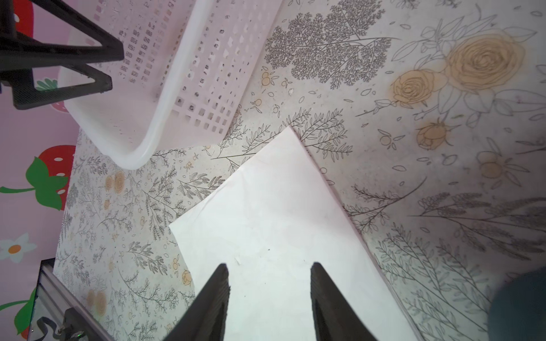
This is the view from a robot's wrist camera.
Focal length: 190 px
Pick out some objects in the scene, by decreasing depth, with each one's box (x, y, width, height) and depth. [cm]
- white cloth: [170, 128, 251, 213], 19.5 cm
- white plastic basket: [65, 0, 217, 169], 13.5 cm

